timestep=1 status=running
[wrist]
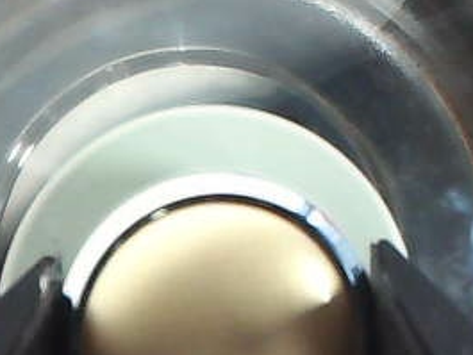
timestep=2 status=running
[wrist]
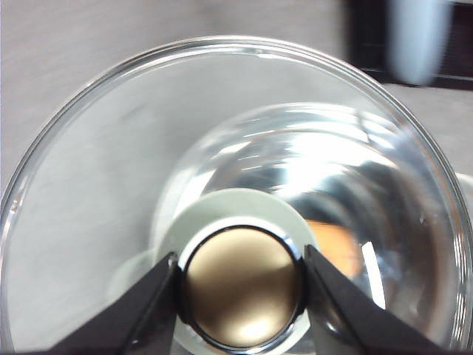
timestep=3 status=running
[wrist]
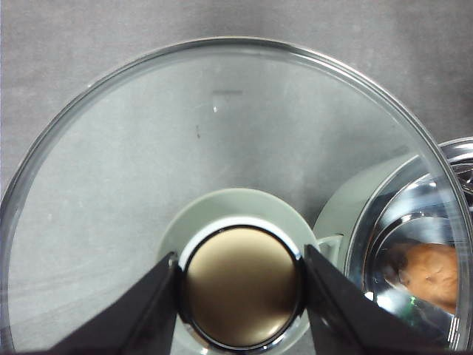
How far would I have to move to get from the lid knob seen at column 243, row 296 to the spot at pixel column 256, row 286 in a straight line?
About 0.5 centimeters, straight-line.
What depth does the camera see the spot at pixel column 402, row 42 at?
The spot at pixel column 402, row 42 sits about 42.5 centimeters away.
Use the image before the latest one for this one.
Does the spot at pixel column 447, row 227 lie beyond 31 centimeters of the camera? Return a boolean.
false
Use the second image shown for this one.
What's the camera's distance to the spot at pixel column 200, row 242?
Roughly 10.6 centimeters from the viewpoint.
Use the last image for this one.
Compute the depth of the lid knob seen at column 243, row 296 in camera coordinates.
That's 10.2 centimeters.
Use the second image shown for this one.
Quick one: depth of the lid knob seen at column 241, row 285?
10.3 centimeters or so.
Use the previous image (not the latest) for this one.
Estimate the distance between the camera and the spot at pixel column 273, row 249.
That's 10.5 centimeters.
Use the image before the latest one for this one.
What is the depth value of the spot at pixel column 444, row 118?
Close to 42.2 centimeters.
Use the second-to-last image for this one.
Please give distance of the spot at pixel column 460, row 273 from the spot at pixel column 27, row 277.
It's about 41.0 centimeters.
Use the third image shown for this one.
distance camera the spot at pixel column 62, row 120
Close to 16.9 centimeters.
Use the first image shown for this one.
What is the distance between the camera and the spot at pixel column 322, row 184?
12.7 centimeters from the camera.
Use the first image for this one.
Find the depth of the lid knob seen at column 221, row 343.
The lid knob seen at column 221, row 343 sits about 10.8 centimeters away.
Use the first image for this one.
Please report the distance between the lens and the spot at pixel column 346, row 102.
Its depth is about 26.2 centimeters.
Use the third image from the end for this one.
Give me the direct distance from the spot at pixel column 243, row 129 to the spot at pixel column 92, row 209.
It comes to 2.6 centimeters.
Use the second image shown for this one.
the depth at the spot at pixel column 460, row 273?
Roughly 18.4 centimeters.
